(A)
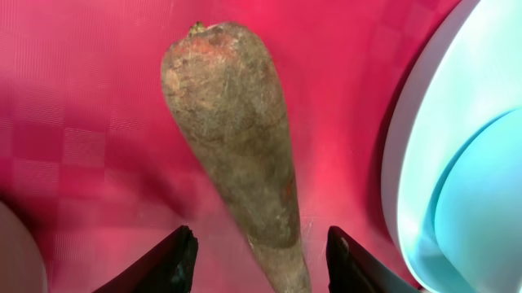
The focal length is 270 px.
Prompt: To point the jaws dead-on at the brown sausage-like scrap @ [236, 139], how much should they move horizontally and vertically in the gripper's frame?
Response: The offset is 0.6 cm left and 3.8 cm up.

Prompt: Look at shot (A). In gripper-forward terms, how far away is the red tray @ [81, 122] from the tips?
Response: 1.0 cm more.

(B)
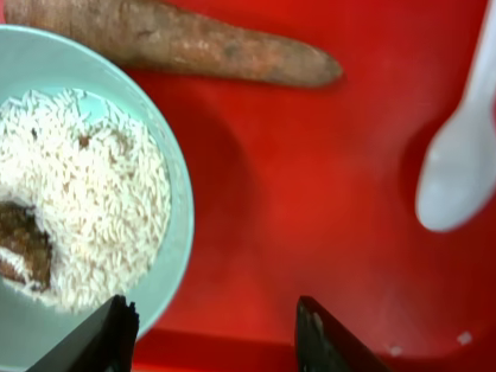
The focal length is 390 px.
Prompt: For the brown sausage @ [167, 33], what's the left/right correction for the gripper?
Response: Around 1.6 cm left.

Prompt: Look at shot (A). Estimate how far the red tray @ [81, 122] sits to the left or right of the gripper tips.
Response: Close to 5.8 cm left.

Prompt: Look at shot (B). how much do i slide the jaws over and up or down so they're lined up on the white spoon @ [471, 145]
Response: Move 11.4 cm right and 1.2 cm up.

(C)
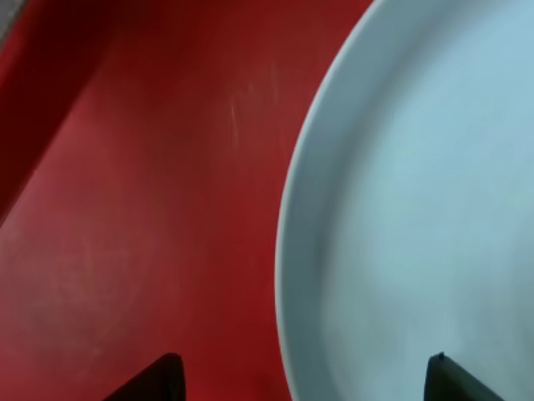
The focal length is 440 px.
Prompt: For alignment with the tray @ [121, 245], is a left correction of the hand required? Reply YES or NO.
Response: YES.

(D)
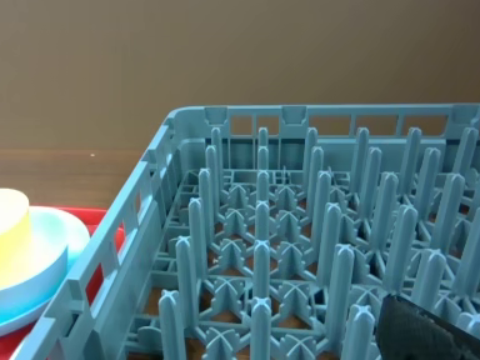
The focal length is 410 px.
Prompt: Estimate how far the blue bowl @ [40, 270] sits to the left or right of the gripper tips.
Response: 11.5 cm left, roughly.

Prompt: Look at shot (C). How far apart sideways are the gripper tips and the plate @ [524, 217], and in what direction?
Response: Roughly 5.6 cm right for the plate @ [524, 217].

